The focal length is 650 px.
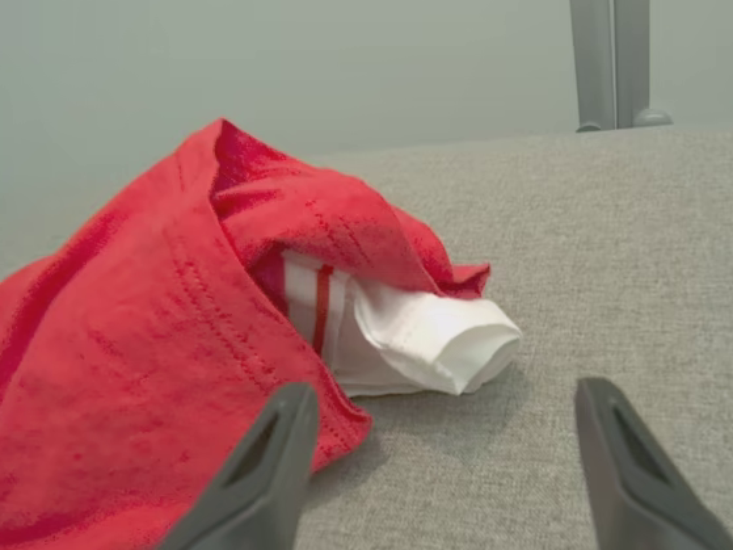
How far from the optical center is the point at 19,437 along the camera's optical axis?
199 millimetres

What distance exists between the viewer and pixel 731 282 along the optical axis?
0.708 feet

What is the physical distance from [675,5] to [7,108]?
2.799 feet

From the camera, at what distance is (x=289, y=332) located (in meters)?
0.181

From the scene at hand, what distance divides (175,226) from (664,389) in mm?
152

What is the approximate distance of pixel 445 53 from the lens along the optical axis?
2.294 ft

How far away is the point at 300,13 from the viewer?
72.9cm

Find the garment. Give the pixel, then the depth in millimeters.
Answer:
[83,403], 194 millimeters

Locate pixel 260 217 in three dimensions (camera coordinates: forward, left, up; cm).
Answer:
(18.8, 3.0, 1.6)

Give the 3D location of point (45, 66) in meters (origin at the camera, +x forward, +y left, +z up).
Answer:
(0.884, 0.408, 0.264)

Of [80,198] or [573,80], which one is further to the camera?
[573,80]

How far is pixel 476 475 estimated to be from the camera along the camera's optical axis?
0.179 m

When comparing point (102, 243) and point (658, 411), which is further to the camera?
point (102, 243)

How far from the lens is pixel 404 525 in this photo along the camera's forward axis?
0.569 ft

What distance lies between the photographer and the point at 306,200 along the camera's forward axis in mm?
185

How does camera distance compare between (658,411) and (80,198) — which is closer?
(658,411)

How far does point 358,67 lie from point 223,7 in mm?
162

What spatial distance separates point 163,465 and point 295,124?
66.0 centimetres
